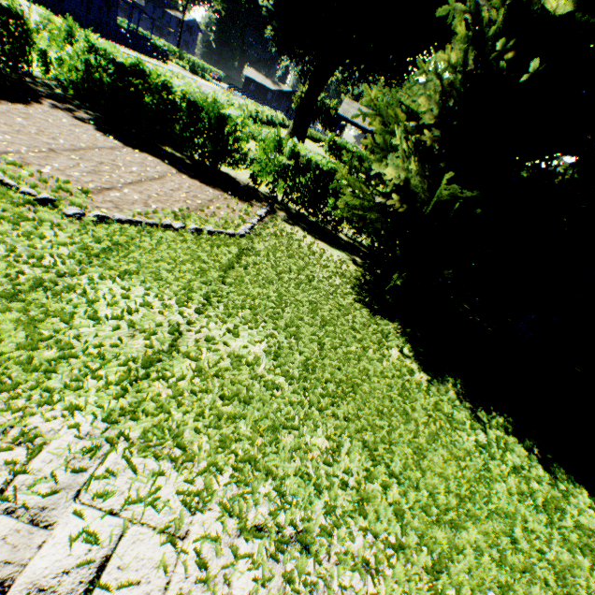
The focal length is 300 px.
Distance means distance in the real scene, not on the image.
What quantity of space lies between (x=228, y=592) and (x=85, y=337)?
7.88 ft

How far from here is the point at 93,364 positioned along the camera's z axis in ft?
8.87

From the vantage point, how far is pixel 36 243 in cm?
359

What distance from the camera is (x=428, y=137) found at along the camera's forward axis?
602cm

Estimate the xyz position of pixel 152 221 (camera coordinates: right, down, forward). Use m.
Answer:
(-2.42, -1.28, 5.01)

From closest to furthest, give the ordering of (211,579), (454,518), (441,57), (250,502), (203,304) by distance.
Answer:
(211,579), (250,502), (454,518), (203,304), (441,57)

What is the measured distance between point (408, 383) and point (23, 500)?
4.36 meters

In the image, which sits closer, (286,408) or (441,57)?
(286,408)

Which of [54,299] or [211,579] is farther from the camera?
[54,299]

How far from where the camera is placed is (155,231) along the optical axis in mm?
4884

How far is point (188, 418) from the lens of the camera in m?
2.63

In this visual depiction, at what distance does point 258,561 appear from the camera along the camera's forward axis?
2031 mm

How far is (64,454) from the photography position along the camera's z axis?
2.09 meters

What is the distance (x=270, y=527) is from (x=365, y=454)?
128 cm

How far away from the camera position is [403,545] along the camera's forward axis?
2.54 meters

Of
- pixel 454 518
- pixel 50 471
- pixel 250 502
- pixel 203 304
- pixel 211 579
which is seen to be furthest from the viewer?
pixel 203 304

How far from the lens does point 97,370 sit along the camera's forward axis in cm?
267

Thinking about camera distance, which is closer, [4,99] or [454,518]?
[454,518]

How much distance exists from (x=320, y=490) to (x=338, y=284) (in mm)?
4247

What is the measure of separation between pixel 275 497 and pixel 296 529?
0.89 feet

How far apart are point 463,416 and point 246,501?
3.57 metres

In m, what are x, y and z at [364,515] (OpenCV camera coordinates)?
(0.58, 1.90, 2.62)

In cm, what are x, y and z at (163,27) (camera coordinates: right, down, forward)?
(-3429, -6890, 7643)
